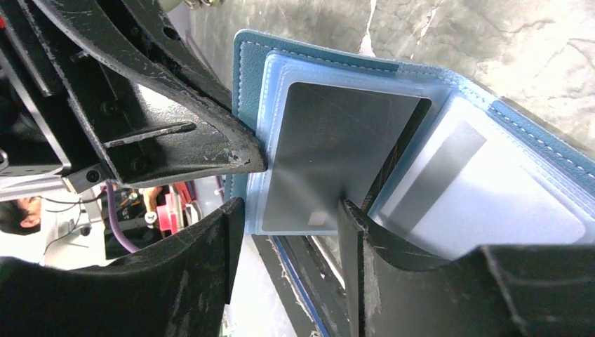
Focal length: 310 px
Prompt: hey, is the grey credit card to the right of the gripper right now?
Response: yes

Prompt: Is the wallet currently left of the gripper?
Response: no

